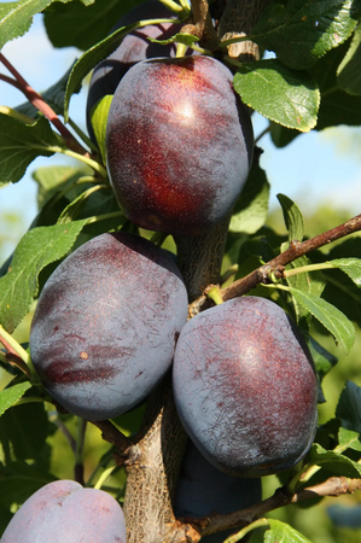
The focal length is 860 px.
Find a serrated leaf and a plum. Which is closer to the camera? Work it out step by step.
Serrated leaf: at (97, 58), depth ~ 26.8 cm
Plum: at (108, 326), depth ~ 24.3 cm
Comparison: 24.3 < 26.8
Answer: plum
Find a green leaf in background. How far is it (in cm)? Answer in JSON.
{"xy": [279, 93], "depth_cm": 25.3}
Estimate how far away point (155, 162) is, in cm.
24.3
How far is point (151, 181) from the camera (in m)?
0.24
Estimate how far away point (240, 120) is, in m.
0.25
